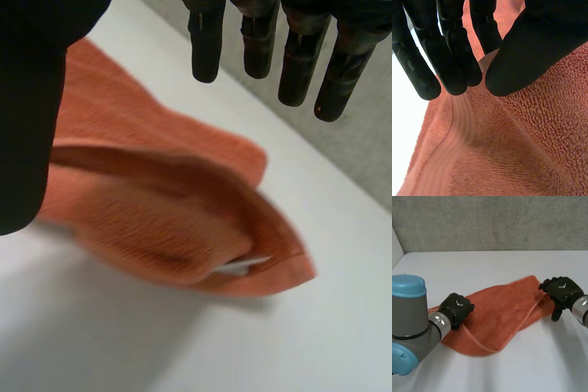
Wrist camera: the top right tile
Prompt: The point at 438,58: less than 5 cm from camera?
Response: No.

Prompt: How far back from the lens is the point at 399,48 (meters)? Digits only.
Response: 0.110

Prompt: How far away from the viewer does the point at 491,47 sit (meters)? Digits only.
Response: 0.146

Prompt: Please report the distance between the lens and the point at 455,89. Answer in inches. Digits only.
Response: 4.8

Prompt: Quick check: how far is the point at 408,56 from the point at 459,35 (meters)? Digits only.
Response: 0.041

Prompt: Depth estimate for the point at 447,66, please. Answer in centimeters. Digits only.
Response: 12.0

